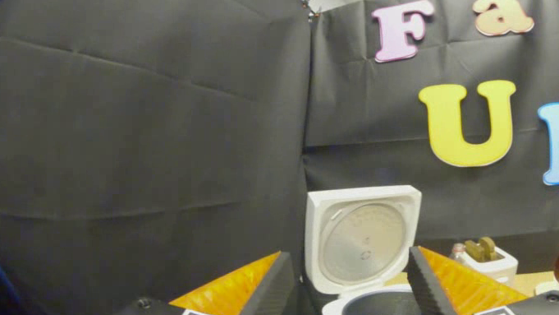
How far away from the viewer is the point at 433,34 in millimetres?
812

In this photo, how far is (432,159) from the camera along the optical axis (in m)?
0.795

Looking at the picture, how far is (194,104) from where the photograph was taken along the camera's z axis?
759mm

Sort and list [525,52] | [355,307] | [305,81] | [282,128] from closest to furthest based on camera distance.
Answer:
[355,307] → [525,52] → [282,128] → [305,81]

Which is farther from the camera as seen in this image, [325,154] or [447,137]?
[325,154]

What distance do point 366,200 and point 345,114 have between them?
66.5 cm

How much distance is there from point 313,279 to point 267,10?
1.156 m

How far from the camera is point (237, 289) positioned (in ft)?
0.367

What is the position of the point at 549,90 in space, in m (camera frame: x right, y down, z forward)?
(0.875, -0.244, 0.487)

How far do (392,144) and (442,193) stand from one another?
0.280m

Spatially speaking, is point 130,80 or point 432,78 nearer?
point 130,80

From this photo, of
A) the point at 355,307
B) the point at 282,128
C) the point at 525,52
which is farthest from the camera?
the point at 282,128

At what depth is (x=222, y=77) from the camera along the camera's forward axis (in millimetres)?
843

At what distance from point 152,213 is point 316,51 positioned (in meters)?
1.110

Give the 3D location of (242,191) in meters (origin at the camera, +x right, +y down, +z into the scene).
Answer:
(-0.133, 0.133, 0.908)

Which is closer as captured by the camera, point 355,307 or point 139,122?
point 355,307

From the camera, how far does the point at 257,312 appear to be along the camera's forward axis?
0.095 m

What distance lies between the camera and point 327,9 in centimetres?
129.5

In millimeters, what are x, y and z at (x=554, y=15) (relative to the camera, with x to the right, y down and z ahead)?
(1002, -624, 416)

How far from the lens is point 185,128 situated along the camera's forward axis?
29.08 inches

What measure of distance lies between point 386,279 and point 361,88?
33.00 inches

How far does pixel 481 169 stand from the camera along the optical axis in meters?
0.670

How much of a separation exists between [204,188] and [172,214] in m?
0.142
